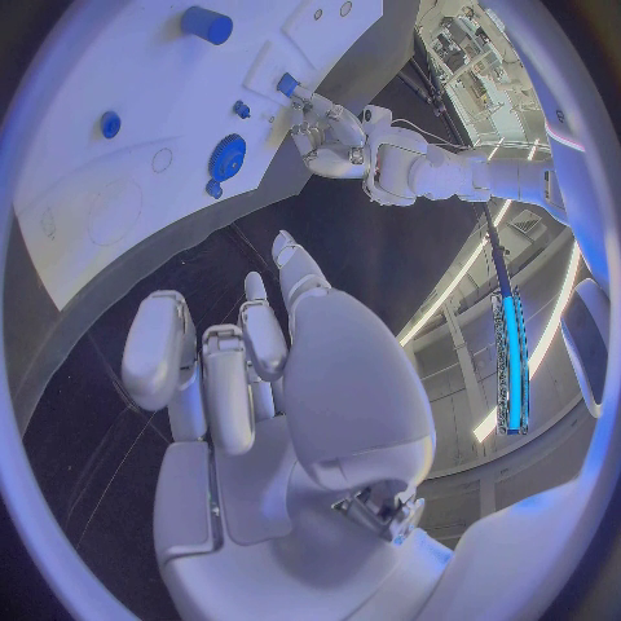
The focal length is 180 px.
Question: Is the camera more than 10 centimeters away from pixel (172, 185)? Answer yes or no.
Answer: Yes.

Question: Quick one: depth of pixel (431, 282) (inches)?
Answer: About 44.5 inches.

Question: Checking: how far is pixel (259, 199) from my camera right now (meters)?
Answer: About 0.448 meters.

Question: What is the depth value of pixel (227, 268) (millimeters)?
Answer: About 842 millimeters.

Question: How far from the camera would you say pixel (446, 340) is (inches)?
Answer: About 91.9 inches.

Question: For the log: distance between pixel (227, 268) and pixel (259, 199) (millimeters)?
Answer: About 485 millimeters.

